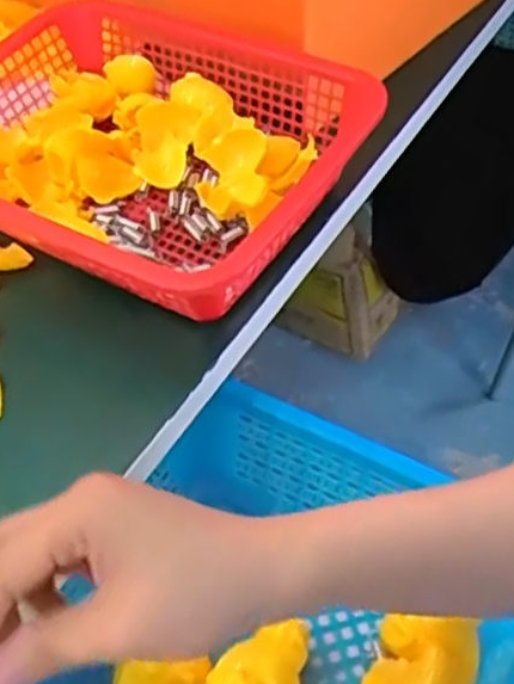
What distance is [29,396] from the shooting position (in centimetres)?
47.1

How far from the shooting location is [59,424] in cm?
47.2

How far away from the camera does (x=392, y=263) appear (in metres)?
1.260

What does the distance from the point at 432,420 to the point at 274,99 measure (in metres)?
0.864

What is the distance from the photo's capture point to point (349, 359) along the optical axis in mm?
1433

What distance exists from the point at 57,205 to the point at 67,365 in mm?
130

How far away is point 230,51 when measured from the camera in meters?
0.570

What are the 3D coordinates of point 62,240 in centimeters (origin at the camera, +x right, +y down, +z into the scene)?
(-11.0, -5.8, 45.8)

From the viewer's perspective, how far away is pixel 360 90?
0.523 metres

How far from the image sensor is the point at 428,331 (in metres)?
1.485

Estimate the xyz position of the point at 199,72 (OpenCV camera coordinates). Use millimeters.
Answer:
(-43, -201, 593)

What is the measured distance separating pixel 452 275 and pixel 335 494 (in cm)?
76.9

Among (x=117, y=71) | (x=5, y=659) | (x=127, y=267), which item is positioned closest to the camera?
(x=5, y=659)

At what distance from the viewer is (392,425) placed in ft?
4.399

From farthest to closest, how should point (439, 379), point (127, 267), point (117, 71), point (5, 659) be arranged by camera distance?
point (439, 379), point (117, 71), point (127, 267), point (5, 659)

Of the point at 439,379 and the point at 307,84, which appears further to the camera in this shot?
the point at 439,379

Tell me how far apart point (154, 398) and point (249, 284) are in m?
0.088

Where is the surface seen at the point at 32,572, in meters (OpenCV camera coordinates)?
(-0.078, 0.080, 0.288)

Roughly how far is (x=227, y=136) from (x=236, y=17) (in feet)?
0.364

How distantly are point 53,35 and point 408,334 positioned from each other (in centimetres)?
99.4

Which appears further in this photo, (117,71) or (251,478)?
(117,71)

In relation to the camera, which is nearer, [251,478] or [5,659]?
[5,659]

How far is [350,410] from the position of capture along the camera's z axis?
1371 mm
